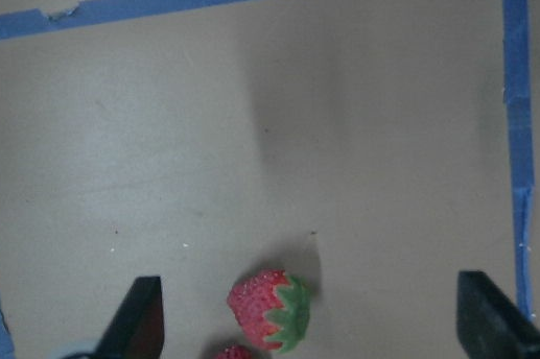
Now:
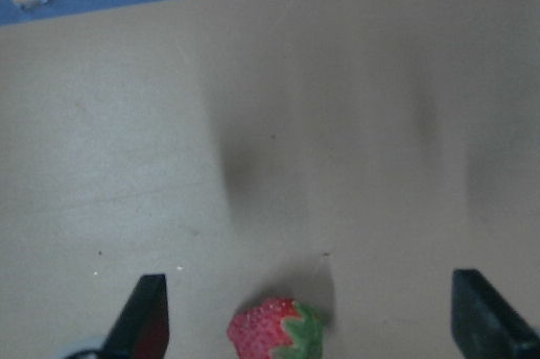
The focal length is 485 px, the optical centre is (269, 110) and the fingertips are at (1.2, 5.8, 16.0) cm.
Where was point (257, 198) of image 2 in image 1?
[253, 184]
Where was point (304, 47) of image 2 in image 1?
[293, 53]
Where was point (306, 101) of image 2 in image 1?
[295, 100]
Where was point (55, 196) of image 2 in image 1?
[77, 183]
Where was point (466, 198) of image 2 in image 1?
[435, 184]
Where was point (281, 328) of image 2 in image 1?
[273, 294]
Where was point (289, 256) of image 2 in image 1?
[281, 234]
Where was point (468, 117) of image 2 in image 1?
[435, 113]
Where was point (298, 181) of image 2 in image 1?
[288, 169]
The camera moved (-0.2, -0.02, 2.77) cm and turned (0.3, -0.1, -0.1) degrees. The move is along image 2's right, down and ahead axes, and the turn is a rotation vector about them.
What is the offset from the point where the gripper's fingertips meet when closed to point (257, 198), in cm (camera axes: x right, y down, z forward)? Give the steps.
Same point in image 1: (253, 184)
Lens distortion: small, but the point shifts too little to triangulate reliably
Estimated depth ≈ 18.5 cm
Right of the camera = (x − centre x) × depth / focal length = (257 − 269) × 18.5 / 485 = -0.5 cm
Down from the camera = (y − centre y) × depth / focal length = (198 − 110) × 18.5 / 485 = 3.4 cm
From the fingertips = (right, down, depth) − fingertips = (-0.5, 3.4, 18.5) − (1.2, 5.8, 16.0) = (-1.7, -2.4, 2.5) cm
Between the fingers? no
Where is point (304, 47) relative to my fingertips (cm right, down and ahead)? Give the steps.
Same point in image 1: (293, 53)
Lens distortion: small
Corrected for the turn = (293, 53) rotated by (-0.3, 0.1, 0.1) degrees = (294, 56)
Parallax in x = 294 − 304 = -10 px
Pixels from centre = 294 − 269 = 25 px
Depth = (focal length × move right − pixels from centre × move ahead) / parallax = (485 × (-0.2) − 25 × 2.77) / (-10) = (-97 − 69.25) / (-10) = -166.25 / (-10) = 16.6 cm
Right of the camera = (x − centre x) × depth / focal length = (304 − 269) × 16.6 / 485 = 1.2 cm
Down from the camera = (y − centre y) × depth / focal length = (47 − 110) × 16.6 / 485 = -2.2 cm
From the fingertips = (right, down, depth) − fingertips = (1.2, -2.2, 16.6) − (1.2, 5.8, 16.0) = (0.0, -8.0, 0.6) cm
Between the fingers? no
